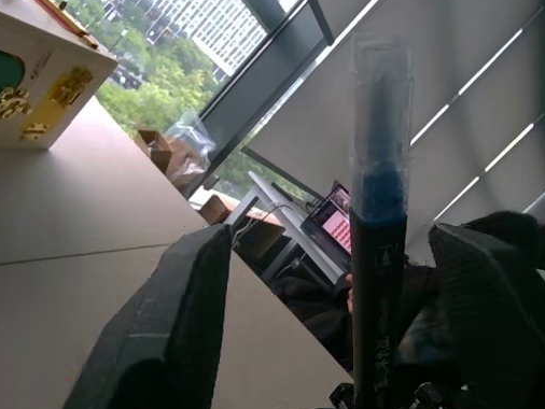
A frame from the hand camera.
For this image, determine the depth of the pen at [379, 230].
7.8 cm.
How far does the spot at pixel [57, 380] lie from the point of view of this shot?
25.3 cm.
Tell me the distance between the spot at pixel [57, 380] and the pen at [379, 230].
25.0 cm.
